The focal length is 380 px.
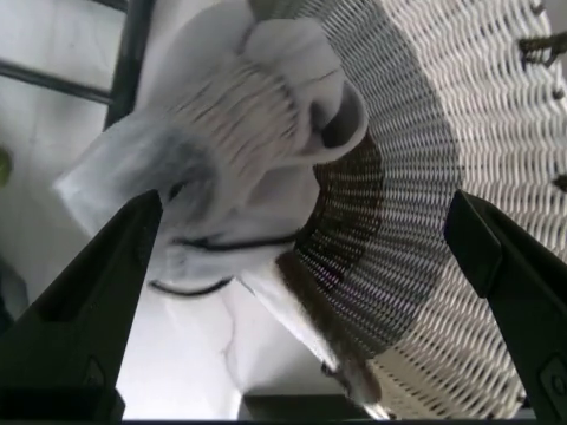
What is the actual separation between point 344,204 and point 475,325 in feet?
0.944

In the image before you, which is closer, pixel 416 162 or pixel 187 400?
pixel 416 162

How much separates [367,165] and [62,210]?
1.605ft

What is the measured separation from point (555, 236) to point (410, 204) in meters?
0.210

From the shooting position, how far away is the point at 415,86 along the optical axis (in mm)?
479

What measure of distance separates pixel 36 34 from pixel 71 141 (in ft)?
0.513

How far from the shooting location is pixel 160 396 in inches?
26.84

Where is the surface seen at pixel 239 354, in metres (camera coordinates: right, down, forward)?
(-0.086, 0.276, 0.736)

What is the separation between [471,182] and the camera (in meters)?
0.485

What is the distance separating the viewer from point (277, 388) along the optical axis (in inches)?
30.83

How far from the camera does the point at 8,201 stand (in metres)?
0.549

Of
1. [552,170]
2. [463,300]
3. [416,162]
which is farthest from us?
[416,162]

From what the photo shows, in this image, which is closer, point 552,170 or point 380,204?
point 552,170

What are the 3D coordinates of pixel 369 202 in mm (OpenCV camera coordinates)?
(144, -17, 647)

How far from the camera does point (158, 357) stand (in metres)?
0.671

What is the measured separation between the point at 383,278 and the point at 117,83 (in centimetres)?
50.6

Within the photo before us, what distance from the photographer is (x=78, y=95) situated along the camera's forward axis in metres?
0.570

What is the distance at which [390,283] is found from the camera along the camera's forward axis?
56.2 cm

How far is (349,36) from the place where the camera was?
18.93 inches

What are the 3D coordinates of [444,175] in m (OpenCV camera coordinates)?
(0.219, -0.051, 0.521)

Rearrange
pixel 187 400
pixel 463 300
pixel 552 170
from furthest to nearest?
pixel 187 400, pixel 463 300, pixel 552 170

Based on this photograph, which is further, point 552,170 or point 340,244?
point 340,244

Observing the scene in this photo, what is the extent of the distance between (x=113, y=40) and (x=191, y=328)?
499mm
